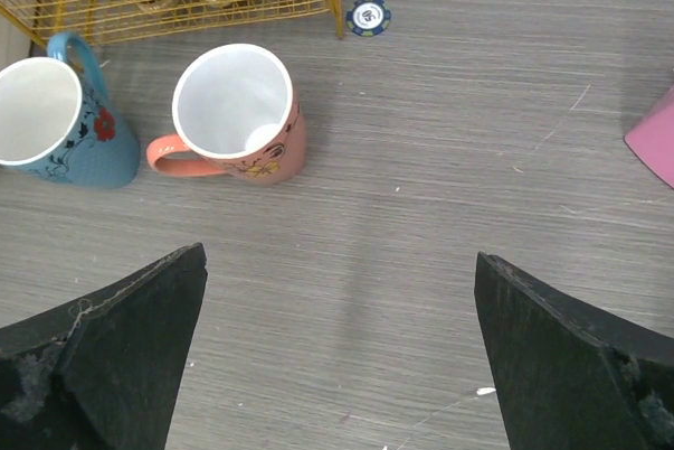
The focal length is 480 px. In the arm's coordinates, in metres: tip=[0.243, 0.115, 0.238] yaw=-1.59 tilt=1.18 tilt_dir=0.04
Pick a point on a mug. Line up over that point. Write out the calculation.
Mug: pixel (43, 121)
Going straight down, the gripper lands at: (388, 316)
Offset right in the picture ~ -0.255 m
Offset up in the picture ~ 0.141 m
Picture right, in the arm's axes = (cos(yaw), sin(yaw)) = (cos(-1.59), sin(-1.59)) = (-0.019, -1.000)
Picture up, in the arm's axes = (-sin(yaw), cos(yaw)) = (1.000, -0.019)
Move = offset right * picture right + offset up * picture up = -0.255 * (-0.019, -1.000) + 0.141 * (1.000, -0.019) = (0.146, 0.252) m
New position = tip + move = (0.243, 0.115) + (0.146, 0.252) = (0.389, 0.367) m
Distance to move = sqrt(0.146**2 + 0.252**2) = 0.291 m
Already lined up (within 0.02 m)? 0.291 >= 0.02, so no
